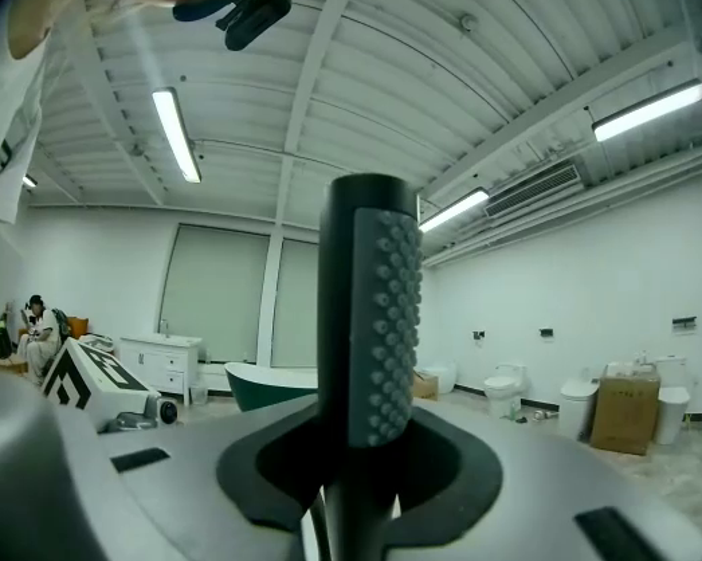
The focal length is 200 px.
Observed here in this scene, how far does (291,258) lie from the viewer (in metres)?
3.37

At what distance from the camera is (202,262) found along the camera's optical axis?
2810 millimetres

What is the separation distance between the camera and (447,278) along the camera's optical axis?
3.91 meters

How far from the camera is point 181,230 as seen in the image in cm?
275.8

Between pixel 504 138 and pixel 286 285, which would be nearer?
pixel 504 138

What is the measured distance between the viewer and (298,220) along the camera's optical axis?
127.62 inches

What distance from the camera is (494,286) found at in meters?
2.89

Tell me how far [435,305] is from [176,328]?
4.71m

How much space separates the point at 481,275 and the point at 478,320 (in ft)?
2.57

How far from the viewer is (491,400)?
78.11 inches

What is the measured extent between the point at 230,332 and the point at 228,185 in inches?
83.24

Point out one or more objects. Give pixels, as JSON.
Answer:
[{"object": "thin hose", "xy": [325, 550]}]

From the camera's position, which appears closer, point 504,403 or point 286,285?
point 504,403

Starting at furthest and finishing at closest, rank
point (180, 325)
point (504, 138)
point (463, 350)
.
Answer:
1. point (463, 350)
2. point (180, 325)
3. point (504, 138)

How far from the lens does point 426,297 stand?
403.2cm

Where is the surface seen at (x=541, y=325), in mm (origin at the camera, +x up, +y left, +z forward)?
(-593, -2622, 2089)

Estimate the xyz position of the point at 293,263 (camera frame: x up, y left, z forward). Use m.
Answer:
(0.286, 0.974, 3.366)

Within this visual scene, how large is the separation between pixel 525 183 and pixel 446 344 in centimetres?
309.0
